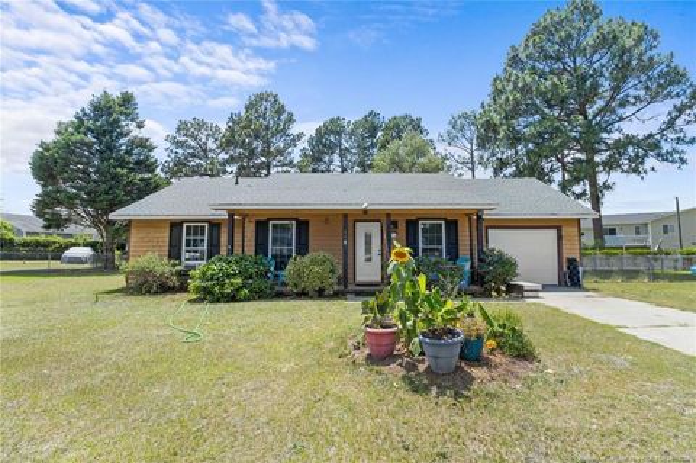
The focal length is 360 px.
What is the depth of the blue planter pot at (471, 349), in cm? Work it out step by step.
Endpoints: (460, 350), (483, 350)
Real size ~ 26.7 cm
Apparent size = 483 - 460 = 23 px
Distance = focal length * real size / apparent size = 360 * 26.7 / 23 = 417.9 cm
